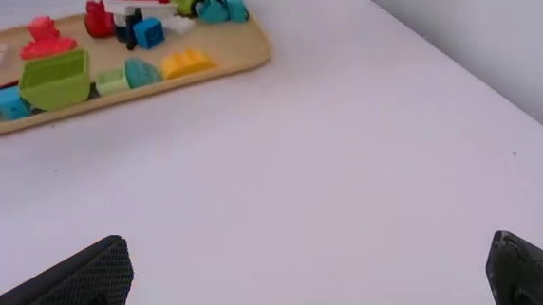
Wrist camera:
Gripper needs clearance from the small block near 112,80. Right or left?
=> right
Will moving the gripper forward by 47 cm overshoot the small block near 112,80 at the fingertips?
=> yes
